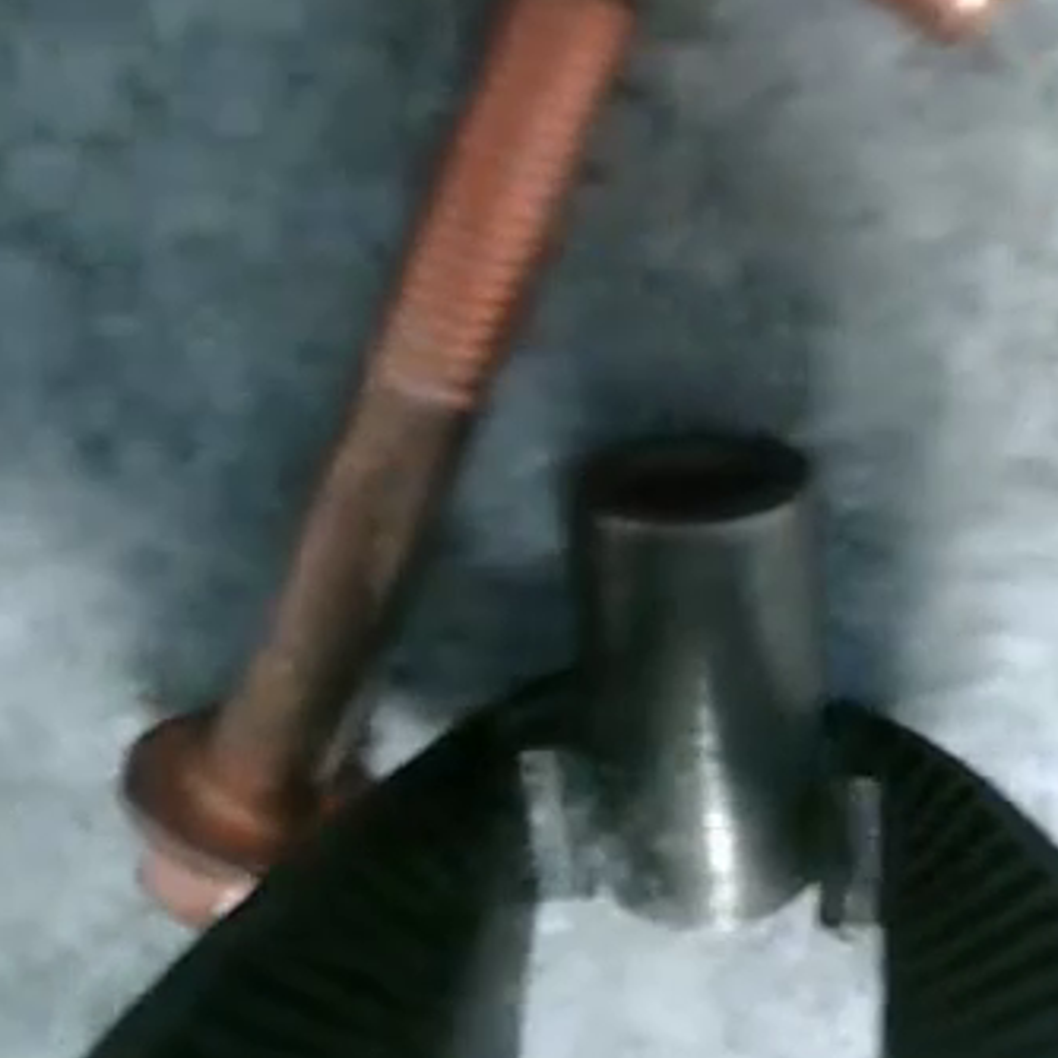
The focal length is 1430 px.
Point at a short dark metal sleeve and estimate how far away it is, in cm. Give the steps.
Location: (701, 619)
Edge pixels: (691, 437), (709, 921)
Span in the image = √((709 - 691)² + (921 - 437)²) = 484 px
True span ≈ 3.6 cm
Distance from the camera = focal length × true span / span in the image = 1430 × 3.6 / 484 = 10.6 cm
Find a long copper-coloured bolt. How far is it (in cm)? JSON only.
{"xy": [407, 416], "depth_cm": 10.2}
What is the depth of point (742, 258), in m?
0.105
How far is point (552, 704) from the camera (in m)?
0.113
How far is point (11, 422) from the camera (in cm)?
11.0
